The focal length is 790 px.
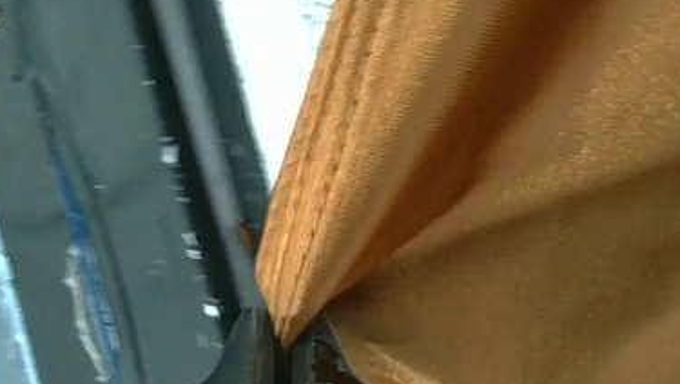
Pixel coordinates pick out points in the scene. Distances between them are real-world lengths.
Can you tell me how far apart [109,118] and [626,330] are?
0.176m

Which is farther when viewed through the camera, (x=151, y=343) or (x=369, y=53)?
(x=151, y=343)

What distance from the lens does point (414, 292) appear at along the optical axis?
0.153 metres

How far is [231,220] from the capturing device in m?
0.233

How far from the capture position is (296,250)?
0.412 feet

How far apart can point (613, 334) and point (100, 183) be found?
17.9 cm

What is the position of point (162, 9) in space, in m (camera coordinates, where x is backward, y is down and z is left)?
(-0.238, -0.055, 0.054)

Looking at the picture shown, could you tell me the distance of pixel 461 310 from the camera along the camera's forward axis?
0.155m

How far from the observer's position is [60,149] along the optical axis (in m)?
0.279

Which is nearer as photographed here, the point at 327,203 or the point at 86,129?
the point at 327,203

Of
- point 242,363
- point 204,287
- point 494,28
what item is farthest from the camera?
point 204,287

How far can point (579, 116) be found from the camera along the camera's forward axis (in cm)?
15.0

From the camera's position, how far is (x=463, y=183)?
0.505ft

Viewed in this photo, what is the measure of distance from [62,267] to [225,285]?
8.4cm

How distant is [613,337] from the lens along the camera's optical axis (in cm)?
15.4

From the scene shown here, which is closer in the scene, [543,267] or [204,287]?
[543,267]

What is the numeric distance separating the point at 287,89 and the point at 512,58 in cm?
7.8

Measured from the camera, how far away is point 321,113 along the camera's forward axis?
4.92 inches

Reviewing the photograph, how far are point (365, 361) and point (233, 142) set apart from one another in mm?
97

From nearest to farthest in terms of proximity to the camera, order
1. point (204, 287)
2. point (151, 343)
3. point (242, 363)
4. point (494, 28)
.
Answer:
point (242, 363)
point (494, 28)
point (204, 287)
point (151, 343)

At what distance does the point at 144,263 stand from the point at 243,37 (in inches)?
3.46

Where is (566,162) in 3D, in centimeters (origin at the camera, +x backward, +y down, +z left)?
(-15.2, -0.6, -4.3)

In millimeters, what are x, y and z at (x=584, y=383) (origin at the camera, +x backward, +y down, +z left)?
(-156, 38, -48)
